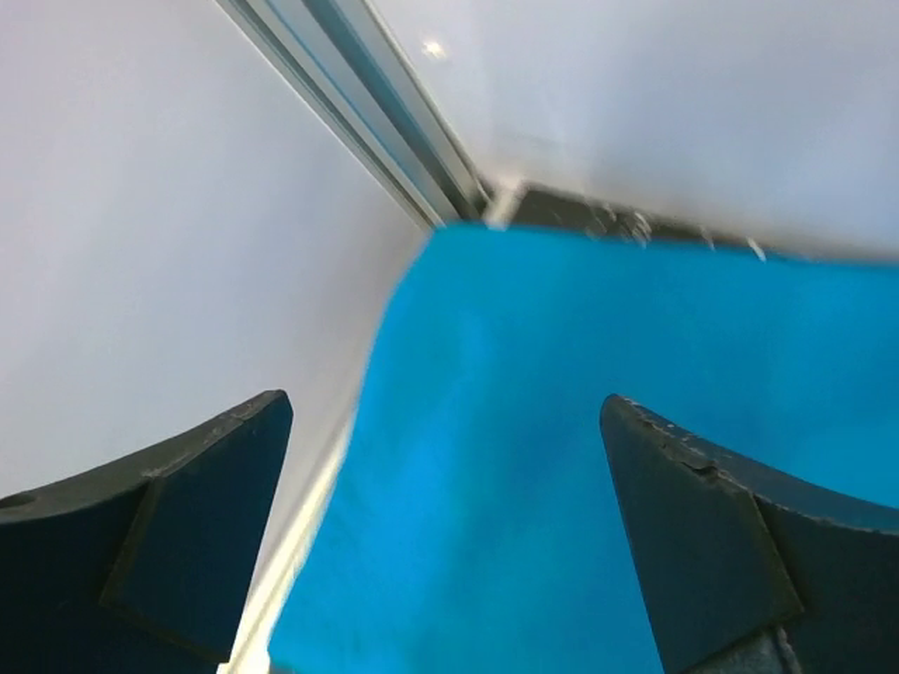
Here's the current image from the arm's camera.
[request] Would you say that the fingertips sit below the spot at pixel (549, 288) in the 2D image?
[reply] yes
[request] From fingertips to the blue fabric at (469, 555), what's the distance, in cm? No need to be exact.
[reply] approx. 10 cm
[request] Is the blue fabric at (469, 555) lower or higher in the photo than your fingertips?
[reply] lower
